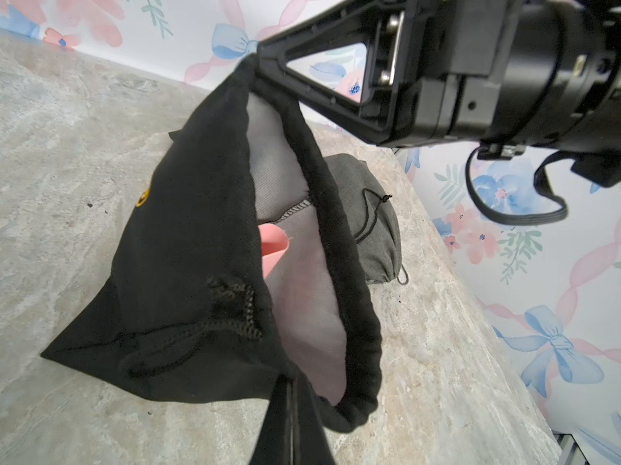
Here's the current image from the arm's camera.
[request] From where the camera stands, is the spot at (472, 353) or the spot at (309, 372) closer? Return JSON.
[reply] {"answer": "spot at (309, 372)"}
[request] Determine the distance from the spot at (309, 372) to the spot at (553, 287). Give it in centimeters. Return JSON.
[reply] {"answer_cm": 65.6}
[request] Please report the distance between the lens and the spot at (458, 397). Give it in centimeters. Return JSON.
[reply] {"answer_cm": 42.4}
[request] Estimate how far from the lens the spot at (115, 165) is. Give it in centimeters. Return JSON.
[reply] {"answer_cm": 28.8}
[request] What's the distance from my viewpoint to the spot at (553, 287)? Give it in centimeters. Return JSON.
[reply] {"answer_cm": 56.8}
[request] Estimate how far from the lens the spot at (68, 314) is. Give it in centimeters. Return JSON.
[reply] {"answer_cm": 20.3}
